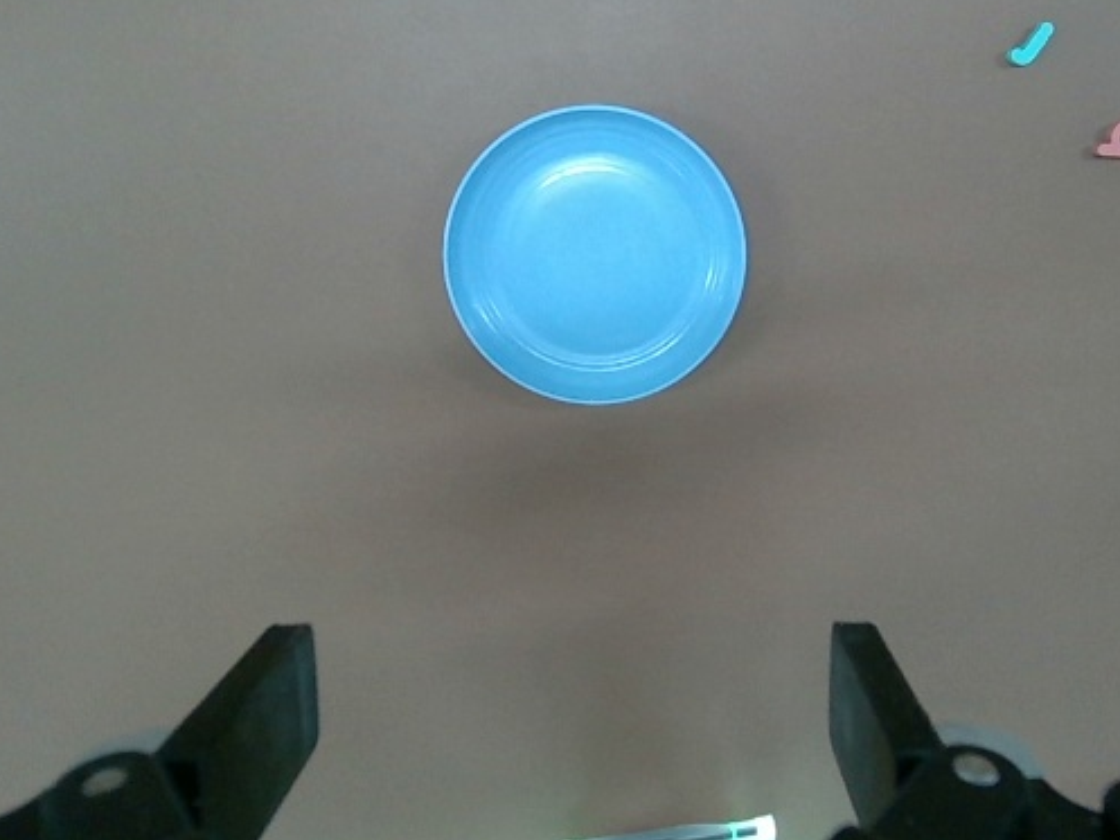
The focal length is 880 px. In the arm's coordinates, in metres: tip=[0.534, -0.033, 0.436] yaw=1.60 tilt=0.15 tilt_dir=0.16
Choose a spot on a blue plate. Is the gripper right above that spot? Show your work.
Blue plate: pixel (596, 228)
Going straight down, the gripper lands at: (602, 255)
Error right in the picture ≈ -0.005 m
Error up in the picture ≈ 0.017 m
Picture right, in the arm's axes = (cos(yaw), sin(yaw)) = (cos(1.60), sin(1.60)) = (-0.029, 1.000)
Picture up, in the arm's axes = (-sin(yaw), cos(yaw)) = (-1.000, -0.029)
Move = error right × picture right + error up × picture up = -0.005 × (-0.029, 1.000) + 0.017 × (-1.000, -0.029) = (-0.017, -0.005) m
Target = tip + move = (0.534, -0.033) + (-0.017, -0.005) = (0.517, -0.038) m
Distance to move = √((-0.017)² + (-0.005)²) = 0.018 m
Lined up (within 0.02 m)? 0.018 < 0.02, so yes
